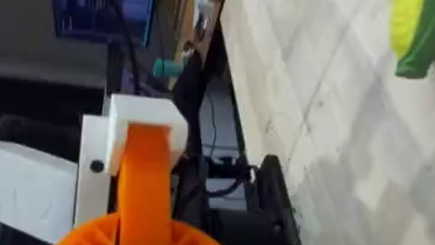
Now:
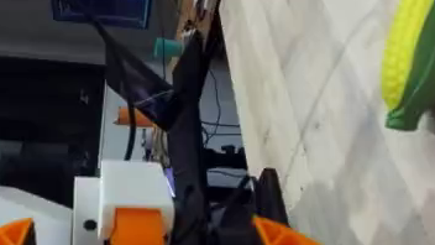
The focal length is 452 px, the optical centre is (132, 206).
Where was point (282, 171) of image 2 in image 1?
[284, 156]
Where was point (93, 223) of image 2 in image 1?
[100, 164]
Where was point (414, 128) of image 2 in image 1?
[424, 75]
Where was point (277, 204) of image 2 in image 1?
[279, 189]
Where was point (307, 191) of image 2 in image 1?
[310, 169]
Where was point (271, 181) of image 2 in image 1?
[272, 168]
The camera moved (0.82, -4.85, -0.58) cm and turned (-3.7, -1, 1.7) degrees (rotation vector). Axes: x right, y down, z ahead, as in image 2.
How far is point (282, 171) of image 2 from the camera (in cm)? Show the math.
In image 1: (284, 156)
Lens distortion: small
Corrected for the turn = (284, 156) rotated by (3.7, 1, -1.7) degrees = (292, 121)
Shift in y = 121 - 171 = -50 px
Pixels from centre = 121 - 206 = -85 px
Depth = (focal length × move down - pixels from centre × move ahead) / shift = (452 × (-4.85) - (-85) × (-0.58)) / (-50) = (-2192.2 - 49.3) / (-50) = -2241.5 / (-50) = 44.8 cm
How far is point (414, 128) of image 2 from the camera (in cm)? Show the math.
In image 1: (424, 75)
Lens distortion: small
Corrected for the turn = (424, 75) rotated by (3.7, 1, -1.7) degrees = (437, 32)
Shift in y = 32 - 128 = -96 px
Pixels from centre = 32 - 206 = -174 px
Depth = (focal length × move down - pixels from centre × move ahead) / shift = (452 × (-4.85) - (-174) × (-0.58)) / (-96) = (-2192.2 - 100.92) / (-96) = -2293.12 / (-96) = 23.9 cm
